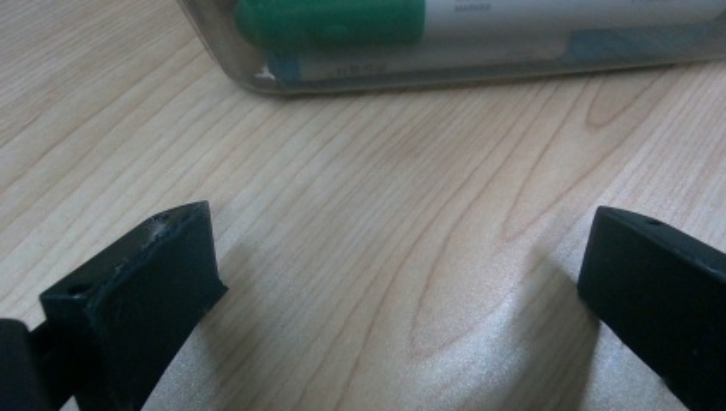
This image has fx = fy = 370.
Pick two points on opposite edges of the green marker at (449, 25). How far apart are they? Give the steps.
True size ≈ 12.9 cm
Opposite edges: (237, 25), (678, 25)
Size in the image = 678 − 237 = 441 px
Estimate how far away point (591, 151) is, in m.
0.117
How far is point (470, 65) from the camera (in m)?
0.116
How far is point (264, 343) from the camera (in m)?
0.093
